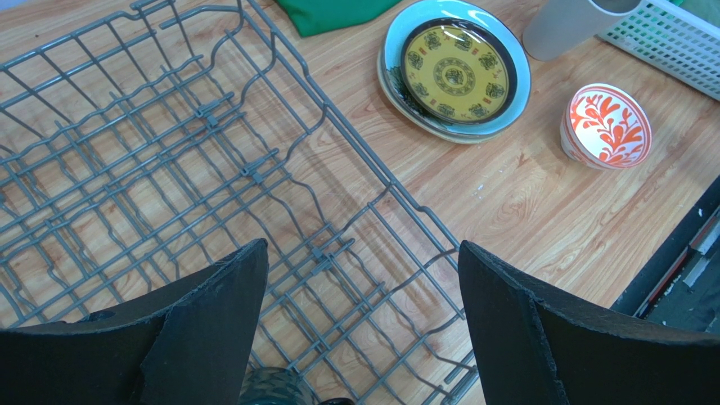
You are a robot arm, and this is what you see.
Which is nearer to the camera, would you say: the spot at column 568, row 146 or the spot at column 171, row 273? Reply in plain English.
Of the spot at column 568, row 146 and the spot at column 171, row 273, the camera is closer to the spot at column 171, row 273.
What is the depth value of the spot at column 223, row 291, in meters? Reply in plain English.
The distance from the camera to the spot at column 223, row 291 is 0.100 metres.
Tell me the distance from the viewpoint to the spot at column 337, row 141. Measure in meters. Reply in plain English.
The camera is separated from the spot at column 337, row 141 by 0.435 metres.
